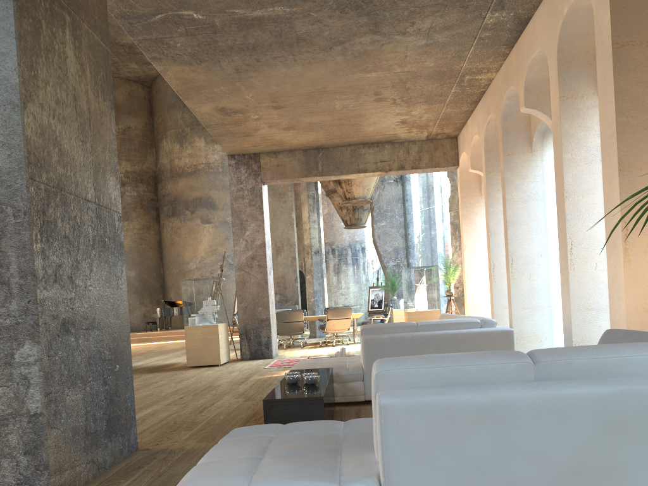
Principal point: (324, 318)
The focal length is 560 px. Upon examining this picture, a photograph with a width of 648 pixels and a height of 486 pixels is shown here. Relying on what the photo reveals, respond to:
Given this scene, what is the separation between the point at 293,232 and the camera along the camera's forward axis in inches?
682

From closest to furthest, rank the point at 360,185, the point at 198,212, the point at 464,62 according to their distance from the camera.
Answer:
the point at 464,62
the point at 360,185
the point at 198,212

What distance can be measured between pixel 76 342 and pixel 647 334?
2827 millimetres

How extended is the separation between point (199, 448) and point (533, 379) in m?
2.57

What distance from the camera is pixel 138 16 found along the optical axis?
5.43m

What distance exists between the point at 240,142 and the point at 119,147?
56.6ft

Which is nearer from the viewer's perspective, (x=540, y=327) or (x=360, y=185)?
(x=540, y=327)

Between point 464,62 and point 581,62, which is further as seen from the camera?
point 464,62

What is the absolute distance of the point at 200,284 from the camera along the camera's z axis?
146 ft

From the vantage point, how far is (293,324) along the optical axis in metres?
12.6

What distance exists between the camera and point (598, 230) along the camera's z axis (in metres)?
5.36

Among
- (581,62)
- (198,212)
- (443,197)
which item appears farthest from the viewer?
(443,197)

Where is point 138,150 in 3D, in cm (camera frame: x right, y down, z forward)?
(-834, -757, 2507)

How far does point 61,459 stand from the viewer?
9.45ft

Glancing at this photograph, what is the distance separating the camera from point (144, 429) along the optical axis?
4550 millimetres

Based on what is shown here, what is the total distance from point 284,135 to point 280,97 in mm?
1726

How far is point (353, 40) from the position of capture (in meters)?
6.20

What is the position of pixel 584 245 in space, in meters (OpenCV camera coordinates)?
(2.51, -0.70, 5.36)

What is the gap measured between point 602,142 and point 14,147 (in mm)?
4210

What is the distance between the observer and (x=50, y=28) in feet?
9.95

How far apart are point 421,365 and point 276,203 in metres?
16.1

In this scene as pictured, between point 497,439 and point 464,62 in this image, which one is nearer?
point 497,439

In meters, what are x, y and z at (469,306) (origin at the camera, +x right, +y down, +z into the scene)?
(2.68, -0.21, 10.28)
